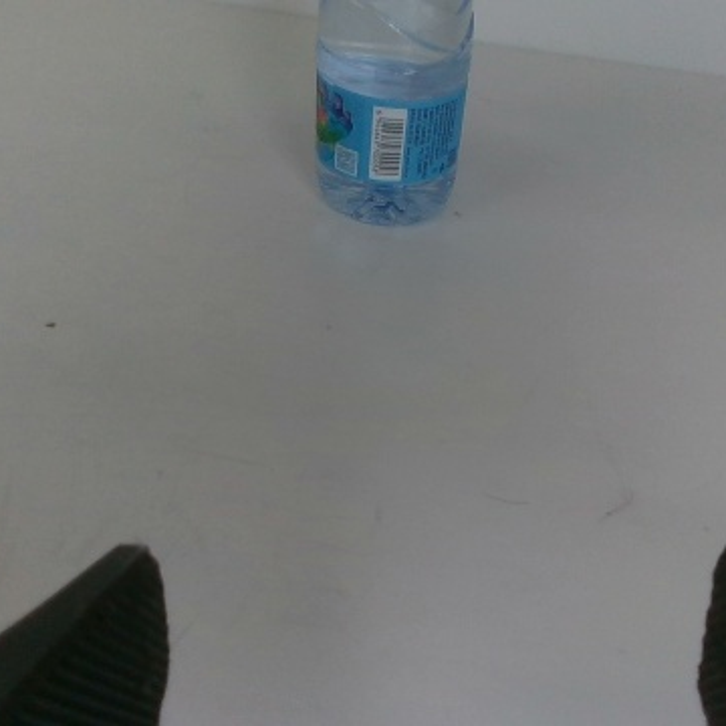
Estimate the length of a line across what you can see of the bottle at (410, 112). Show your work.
True size ≈ 6.1 cm
Opposite edges: (317, 112), (462, 112)
Size in pixels = 462 − 317 = 145 px
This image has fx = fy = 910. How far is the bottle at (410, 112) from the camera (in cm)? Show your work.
Distance = focal length × true size ÷ size in pixels = 910 × 6.1 ÷ 145 = 38.3 cm
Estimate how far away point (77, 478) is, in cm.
28.3
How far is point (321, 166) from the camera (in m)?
0.401
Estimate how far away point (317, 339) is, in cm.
34.2
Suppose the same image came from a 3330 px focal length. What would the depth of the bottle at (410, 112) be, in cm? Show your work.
Distance = focal length × true size ÷ size in pixels = 3330 × 6.1 ÷ 145 = 140.1 cm
